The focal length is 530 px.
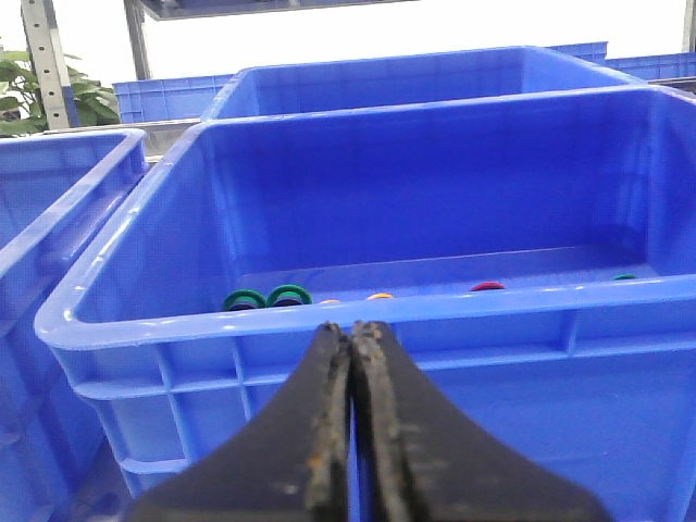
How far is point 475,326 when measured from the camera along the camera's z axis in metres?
0.213

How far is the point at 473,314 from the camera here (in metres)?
0.204

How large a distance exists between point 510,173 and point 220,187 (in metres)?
0.271

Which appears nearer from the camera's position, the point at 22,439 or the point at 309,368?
the point at 309,368

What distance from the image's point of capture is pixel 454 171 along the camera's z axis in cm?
50.4

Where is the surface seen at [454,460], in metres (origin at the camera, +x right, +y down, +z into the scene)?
(0.012, 0.026, 0.063)

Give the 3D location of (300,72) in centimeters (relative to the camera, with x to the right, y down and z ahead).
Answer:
(-6.7, -23.2, 75.1)

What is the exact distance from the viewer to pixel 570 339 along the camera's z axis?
0.216m

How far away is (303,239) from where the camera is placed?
52.7 cm

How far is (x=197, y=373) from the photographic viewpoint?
21.5 cm

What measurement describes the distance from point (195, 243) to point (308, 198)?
13.3 centimetres

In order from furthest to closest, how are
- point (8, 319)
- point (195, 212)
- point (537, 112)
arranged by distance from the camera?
point (537, 112), point (195, 212), point (8, 319)

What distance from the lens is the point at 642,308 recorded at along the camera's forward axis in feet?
0.686

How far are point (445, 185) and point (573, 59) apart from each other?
11.13 inches

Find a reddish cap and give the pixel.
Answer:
(487, 286)

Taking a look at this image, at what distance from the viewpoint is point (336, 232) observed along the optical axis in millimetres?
526

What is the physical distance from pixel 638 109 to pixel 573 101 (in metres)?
0.059

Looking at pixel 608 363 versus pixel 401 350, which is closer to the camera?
pixel 401 350
